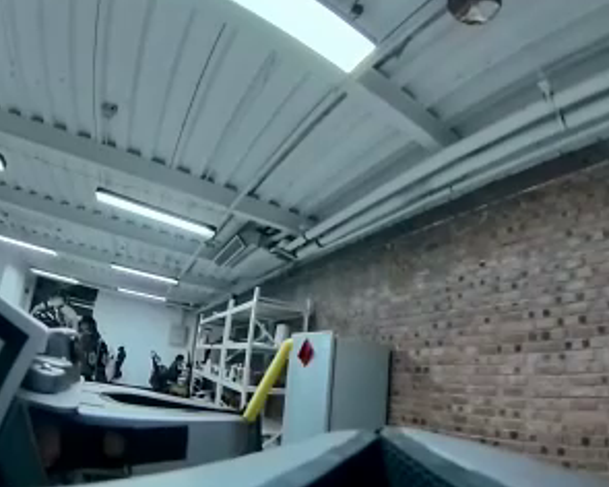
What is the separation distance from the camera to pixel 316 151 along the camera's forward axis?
240.0 centimetres

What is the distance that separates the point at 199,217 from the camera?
3767 mm

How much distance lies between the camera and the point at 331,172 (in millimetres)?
2606

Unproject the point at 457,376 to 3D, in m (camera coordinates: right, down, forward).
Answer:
(0.860, 0.776, 1.552)

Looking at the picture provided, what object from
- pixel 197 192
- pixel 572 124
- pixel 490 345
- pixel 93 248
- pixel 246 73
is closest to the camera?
pixel 572 124

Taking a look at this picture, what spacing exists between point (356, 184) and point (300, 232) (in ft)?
2.745

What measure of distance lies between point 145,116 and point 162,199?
1.325 meters

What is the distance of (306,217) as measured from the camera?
132.31 inches

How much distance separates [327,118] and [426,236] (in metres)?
1.075

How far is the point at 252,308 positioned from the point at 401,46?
2389mm

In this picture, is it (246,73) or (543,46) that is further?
(246,73)

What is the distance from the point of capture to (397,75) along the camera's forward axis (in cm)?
161.2

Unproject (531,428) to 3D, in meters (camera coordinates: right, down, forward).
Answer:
(1.052, 0.895, 1.080)

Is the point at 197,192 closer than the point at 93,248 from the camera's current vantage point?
Yes

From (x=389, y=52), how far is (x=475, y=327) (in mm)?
1590

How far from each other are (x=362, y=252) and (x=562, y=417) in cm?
202.8

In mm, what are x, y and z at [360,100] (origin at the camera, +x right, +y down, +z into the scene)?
(277, -788, 1623)

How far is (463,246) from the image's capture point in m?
1.803

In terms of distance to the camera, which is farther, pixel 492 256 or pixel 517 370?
pixel 492 256

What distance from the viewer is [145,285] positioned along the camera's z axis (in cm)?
502.4

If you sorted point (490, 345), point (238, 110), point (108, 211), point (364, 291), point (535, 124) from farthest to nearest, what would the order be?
point (108, 211) → point (364, 291) → point (238, 110) → point (490, 345) → point (535, 124)

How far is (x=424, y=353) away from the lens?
181.4cm

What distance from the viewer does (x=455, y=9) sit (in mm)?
872
